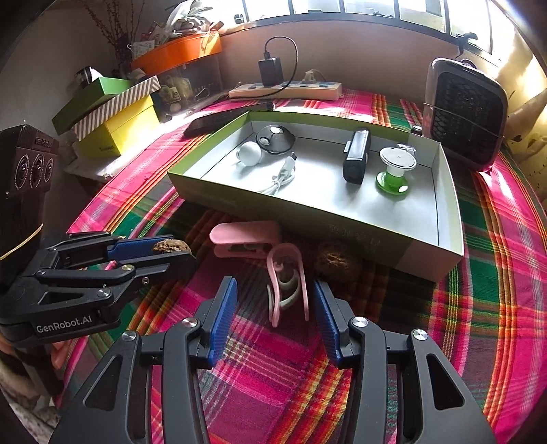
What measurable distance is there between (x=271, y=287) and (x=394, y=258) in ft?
0.255

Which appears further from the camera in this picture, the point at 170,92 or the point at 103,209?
the point at 170,92

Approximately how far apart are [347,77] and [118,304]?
1.987ft

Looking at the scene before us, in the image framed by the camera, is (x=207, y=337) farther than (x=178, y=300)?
No

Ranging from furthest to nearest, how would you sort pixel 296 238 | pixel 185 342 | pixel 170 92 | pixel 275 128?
pixel 170 92, pixel 275 128, pixel 296 238, pixel 185 342

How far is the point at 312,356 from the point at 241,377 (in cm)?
4.2

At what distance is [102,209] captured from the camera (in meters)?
0.237

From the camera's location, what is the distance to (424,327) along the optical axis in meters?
0.095

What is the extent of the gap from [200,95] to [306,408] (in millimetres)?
680

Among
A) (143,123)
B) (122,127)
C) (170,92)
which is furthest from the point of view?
(170,92)

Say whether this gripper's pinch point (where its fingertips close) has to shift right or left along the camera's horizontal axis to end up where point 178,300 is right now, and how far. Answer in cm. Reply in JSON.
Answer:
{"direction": "left", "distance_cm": 6.8}

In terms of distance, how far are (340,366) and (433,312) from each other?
8.7cm

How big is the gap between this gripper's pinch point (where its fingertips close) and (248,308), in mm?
21

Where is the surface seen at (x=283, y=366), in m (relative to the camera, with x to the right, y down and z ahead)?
(0.006, 0.077, 0.099)

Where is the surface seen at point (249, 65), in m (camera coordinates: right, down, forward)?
(-0.068, -0.495, 0.492)

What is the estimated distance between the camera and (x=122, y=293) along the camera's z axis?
8.2 centimetres

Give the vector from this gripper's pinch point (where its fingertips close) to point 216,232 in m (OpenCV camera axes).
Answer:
(-0.038, -0.034, 0.007)

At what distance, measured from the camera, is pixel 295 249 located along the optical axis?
125 millimetres

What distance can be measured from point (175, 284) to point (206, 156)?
13.8 centimetres

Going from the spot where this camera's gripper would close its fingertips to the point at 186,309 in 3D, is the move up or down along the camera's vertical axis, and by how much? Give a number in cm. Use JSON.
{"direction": "down", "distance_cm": 1.9}

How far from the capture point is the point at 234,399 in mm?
89

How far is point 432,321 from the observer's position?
0.312ft

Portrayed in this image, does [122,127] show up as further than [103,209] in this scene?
Yes

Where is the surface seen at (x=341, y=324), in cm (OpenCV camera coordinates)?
(2.7, 3.8, 7.4)

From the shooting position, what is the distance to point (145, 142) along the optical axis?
36.9cm

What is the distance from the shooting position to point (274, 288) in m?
0.115

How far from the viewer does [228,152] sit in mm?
241
